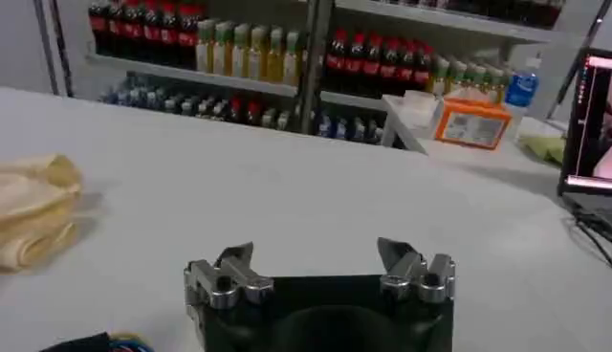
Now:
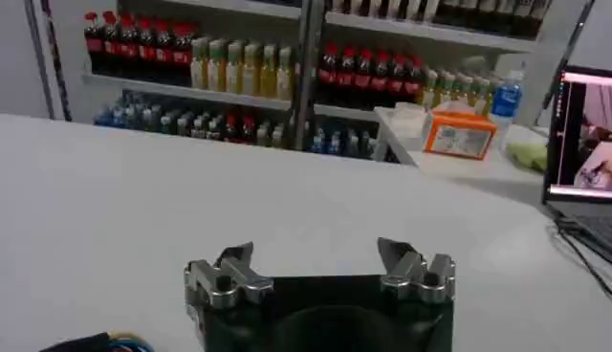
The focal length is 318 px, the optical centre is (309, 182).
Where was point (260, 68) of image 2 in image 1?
[267, 52]
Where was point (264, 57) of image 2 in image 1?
[271, 41]
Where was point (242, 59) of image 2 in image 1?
[248, 43]
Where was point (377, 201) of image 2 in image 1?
[386, 187]
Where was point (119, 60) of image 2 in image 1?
[123, 41]
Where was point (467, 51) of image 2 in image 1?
[480, 40]
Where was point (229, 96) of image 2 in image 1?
[234, 80]
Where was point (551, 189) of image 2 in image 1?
[568, 181]
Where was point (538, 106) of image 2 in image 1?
[553, 99]
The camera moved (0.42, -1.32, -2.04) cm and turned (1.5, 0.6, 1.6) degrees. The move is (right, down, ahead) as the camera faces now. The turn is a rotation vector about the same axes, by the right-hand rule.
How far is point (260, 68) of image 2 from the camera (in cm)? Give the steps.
In image 1: (267, 52)
Lens distortion: small
With the camera's turn undone = (267, 52) rotated by (-1.5, -0.6, -1.6) degrees = (261, 63)
Disparity in y = 63 - 68 = -5 px, too small to triangulate
Depth by eye: about 133.6 cm
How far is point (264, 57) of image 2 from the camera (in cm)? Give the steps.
In image 1: (271, 41)
Lens distortion: small
With the camera's turn undone = (271, 41) rotated by (-1.5, -0.6, -1.6) degrees = (264, 52)
Disparity in y = 52 - 57 = -5 px, too small to triangulate
Depth by eye: about 131.8 cm
